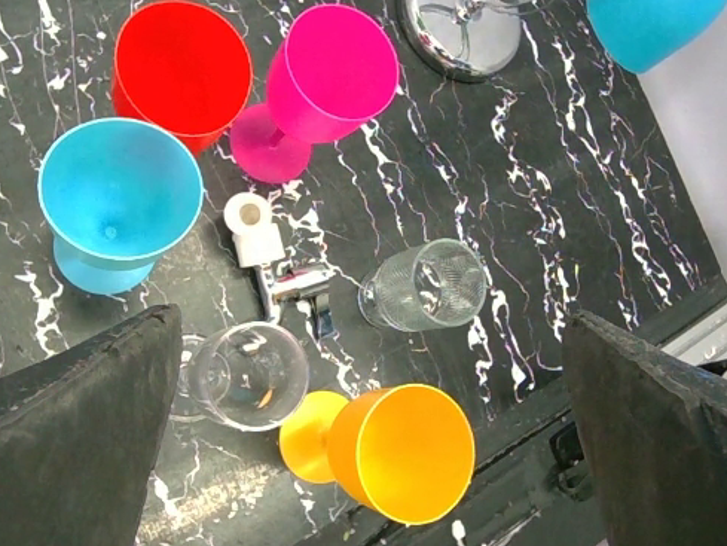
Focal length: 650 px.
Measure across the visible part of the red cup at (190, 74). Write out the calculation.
Physical size ~ 8.1 cm
Edge pixels: (118, 38), (244, 102)
Size in the image = sqrt((244 - 118)**2 + (102 - 38)**2) = 141 px
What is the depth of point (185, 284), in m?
0.517
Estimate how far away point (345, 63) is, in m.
0.477
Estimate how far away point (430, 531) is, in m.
0.569
